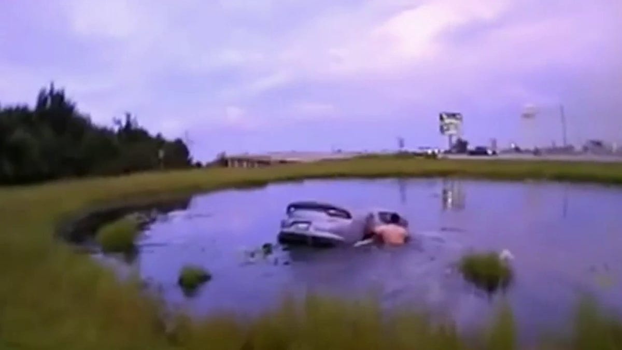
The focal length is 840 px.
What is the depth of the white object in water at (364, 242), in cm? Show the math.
Endpoints: (353, 245), (374, 240)
True span ≈ 38.8 cm
Span in the image = sqrt((374 - 353)^2 + (245 - 240)^2) = 22 px
Depth = focal length * true span / span in the image = 840 * 38.8 / 22 = 1481.5 cm
